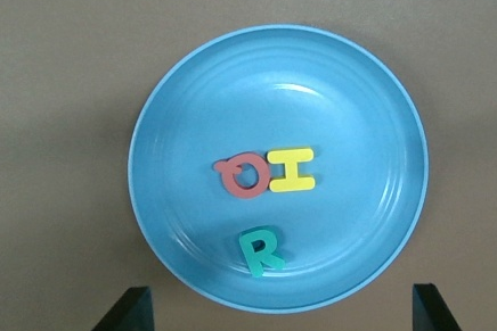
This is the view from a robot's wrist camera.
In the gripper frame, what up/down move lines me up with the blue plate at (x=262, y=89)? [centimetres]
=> 7.1 cm up
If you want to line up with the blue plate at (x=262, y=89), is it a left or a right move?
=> Left
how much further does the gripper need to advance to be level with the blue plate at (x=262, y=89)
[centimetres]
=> 14.5 cm
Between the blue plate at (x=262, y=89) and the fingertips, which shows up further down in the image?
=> The fingertips
